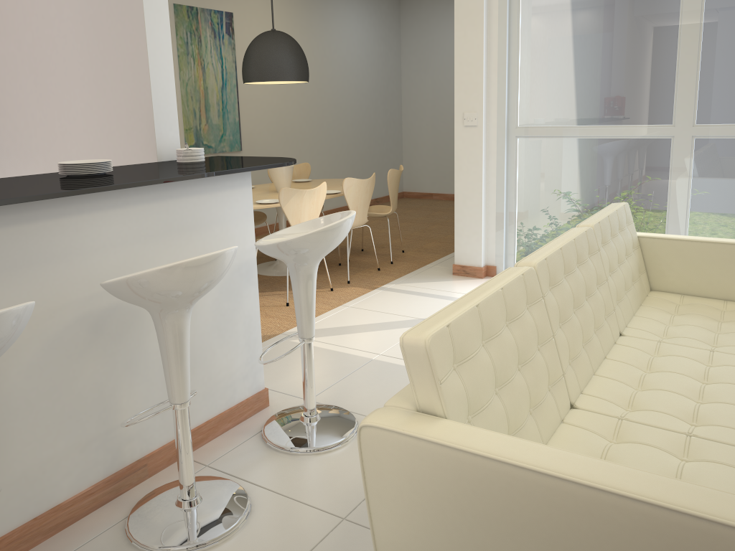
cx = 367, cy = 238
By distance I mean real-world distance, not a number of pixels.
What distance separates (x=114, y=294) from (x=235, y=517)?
3.01 feet

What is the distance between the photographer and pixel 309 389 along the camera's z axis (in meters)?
2.87

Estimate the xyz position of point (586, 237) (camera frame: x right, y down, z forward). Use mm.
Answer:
(914, -1, 2648)

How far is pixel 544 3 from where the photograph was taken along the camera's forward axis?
16.1ft

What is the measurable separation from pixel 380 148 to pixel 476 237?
15.4 ft

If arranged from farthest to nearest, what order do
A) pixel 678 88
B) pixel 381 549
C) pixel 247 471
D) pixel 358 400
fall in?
pixel 678 88 → pixel 358 400 → pixel 247 471 → pixel 381 549

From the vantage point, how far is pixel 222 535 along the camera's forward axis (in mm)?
2186

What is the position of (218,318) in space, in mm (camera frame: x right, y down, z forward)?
(-670, 364, 2857)

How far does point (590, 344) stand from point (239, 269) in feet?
5.10

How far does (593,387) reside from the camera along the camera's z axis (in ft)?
7.44

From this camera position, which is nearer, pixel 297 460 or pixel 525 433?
pixel 525 433

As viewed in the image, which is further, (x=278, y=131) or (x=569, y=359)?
(x=278, y=131)

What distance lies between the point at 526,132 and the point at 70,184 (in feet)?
12.4

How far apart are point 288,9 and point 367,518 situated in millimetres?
6732

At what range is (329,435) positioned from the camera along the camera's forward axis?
2.80m

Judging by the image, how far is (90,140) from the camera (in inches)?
139

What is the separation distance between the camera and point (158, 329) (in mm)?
2143

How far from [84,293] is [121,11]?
165 centimetres

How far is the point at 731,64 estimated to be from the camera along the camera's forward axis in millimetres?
4326

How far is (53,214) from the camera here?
2158mm

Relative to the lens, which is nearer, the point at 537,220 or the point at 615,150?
the point at 615,150

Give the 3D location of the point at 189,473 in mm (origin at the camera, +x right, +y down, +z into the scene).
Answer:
(-638, 848, 2283)

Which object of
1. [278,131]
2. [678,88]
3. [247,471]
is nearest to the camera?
[247,471]
